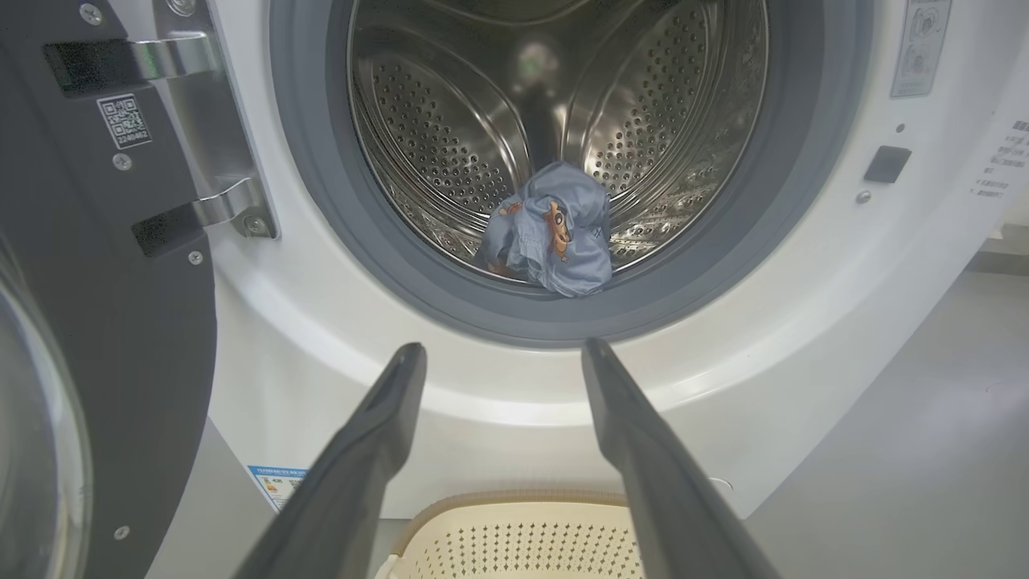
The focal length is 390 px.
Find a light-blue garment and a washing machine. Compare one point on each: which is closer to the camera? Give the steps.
Light-blue garment: pixel (548, 230), depth ≈ 31.8 cm
Washing machine: pixel (312, 133), depth ≈ 21.1 cm
Compare the depths: 21.1 < 31.8
Answer: washing machine
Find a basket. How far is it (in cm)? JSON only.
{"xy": [534, 533], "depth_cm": 39.3}
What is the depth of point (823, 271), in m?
0.270
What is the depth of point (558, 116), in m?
0.482
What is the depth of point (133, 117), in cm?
15.5
